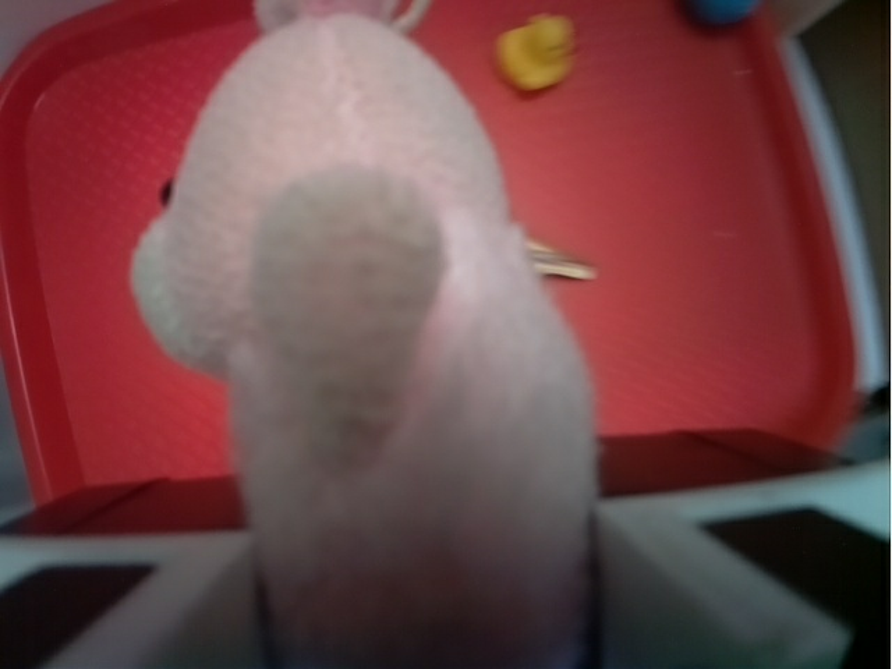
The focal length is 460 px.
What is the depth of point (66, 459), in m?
0.199
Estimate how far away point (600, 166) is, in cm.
21.8
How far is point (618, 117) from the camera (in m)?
0.219
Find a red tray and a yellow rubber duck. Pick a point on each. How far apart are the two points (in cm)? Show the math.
Red tray: pixel (661, 166), depth ≈ 22.0 cm
Yellow rubber duck: pixel (534, 52), depth ≈ 20.2 cm
Gap in the image plane ≈ 8.1 cm
Depth gap = 22.0 − 20.2 = 1.8 cm
Straight-line distance = √(gap in the image plane² + depth gap²) = √(8.1² + 1.8²) = 8.3 cm
